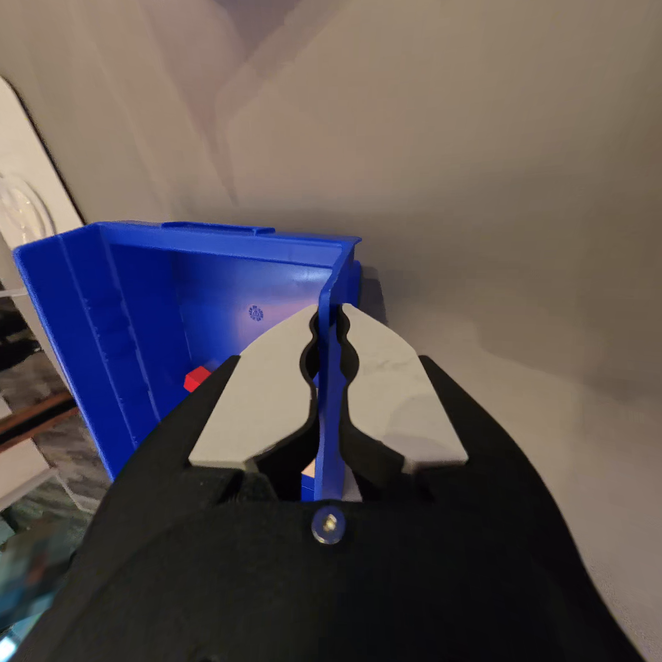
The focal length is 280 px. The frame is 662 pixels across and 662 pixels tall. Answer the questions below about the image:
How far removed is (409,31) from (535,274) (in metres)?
0.149

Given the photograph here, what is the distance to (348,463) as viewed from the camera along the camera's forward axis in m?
0.076

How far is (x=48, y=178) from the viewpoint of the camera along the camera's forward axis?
0.929 feet

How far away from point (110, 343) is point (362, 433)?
0.251 metres

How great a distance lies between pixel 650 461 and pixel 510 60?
9.91 inches

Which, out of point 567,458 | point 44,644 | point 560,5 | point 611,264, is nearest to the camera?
point 44,644

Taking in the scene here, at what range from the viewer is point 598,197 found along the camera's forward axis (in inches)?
5.61

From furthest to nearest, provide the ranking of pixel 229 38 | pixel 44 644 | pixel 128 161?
pixel 128 161 > pixel 229 38 > pixel 44 644

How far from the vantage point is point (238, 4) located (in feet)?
0.555

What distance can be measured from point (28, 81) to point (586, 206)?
1.480 feet

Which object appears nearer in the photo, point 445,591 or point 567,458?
point 445,591

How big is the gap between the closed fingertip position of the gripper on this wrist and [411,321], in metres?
0.086

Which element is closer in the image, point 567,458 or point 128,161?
point 567,458

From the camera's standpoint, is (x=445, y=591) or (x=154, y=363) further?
(x=154, y=363)

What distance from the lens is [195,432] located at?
68mm

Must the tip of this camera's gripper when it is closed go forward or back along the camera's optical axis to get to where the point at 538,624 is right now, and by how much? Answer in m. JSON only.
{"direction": "back", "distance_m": 0.104}

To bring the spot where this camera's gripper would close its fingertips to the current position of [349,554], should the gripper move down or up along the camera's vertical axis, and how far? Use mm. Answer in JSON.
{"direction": "down", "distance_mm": 47}

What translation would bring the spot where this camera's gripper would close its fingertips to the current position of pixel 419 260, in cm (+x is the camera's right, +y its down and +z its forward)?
(6.0, -3.7, 4.4)

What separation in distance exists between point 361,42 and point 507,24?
0.072 metres

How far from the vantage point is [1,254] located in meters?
0.382

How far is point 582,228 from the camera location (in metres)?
0.150

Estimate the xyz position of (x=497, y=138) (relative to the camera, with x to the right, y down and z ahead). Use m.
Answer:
(0.089, -0.103, 0.149)

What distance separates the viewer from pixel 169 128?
218mm

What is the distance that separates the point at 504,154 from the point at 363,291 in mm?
112

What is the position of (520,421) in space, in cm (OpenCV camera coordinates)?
(13.8, 6.6, 20.2)

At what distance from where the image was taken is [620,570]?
0.713 ft

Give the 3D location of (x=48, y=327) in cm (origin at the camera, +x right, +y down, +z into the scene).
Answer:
(-19.8, -0.3, 19.5)
